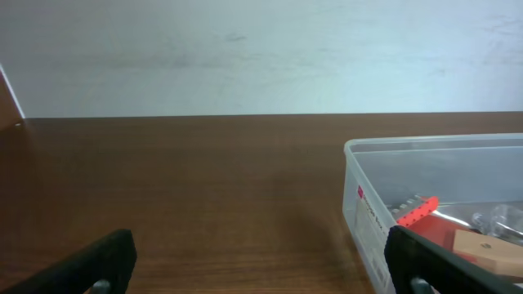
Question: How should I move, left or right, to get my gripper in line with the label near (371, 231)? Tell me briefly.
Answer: It's right for the label near (371, 231).

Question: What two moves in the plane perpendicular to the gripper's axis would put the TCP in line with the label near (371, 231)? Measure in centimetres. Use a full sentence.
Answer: It's 10.0 cm right and 10.3 cm down in the gripper's frame.

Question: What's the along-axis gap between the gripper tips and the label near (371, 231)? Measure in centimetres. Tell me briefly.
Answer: Roughly 11.2 cm ahead of the tips.

